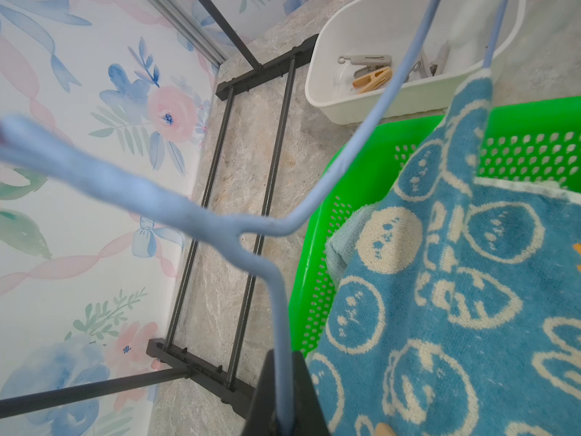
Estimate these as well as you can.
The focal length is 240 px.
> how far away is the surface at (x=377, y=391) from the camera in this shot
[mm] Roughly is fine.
~145 mm
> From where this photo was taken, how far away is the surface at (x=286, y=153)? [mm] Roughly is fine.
~453 mm
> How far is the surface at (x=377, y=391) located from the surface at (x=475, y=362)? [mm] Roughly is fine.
~60 mm
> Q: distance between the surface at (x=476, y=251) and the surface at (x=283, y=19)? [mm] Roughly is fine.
~652 mm
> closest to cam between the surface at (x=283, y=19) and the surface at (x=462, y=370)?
the surface at (x=462, y=370)
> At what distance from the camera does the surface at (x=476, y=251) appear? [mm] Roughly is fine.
~166 mm
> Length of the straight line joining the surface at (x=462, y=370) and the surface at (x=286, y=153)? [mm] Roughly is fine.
~383 mm
